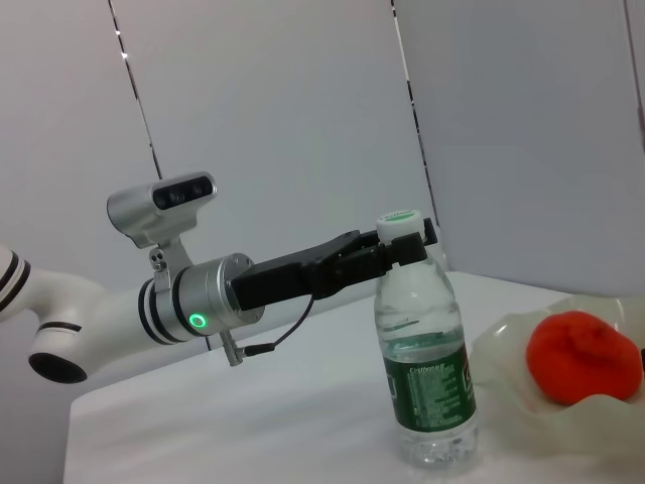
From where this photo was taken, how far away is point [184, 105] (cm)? Maybe 84.2 centimetres.
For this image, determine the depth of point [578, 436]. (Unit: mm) Approximately 408 millimetres.
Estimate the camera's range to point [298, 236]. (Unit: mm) Maybe 918 millimetres.
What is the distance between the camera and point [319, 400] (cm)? The camera is 61.5 centimetres from point [319, 400].
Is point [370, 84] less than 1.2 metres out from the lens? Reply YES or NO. YES.
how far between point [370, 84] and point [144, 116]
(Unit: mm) Roughly 337 millimetres.
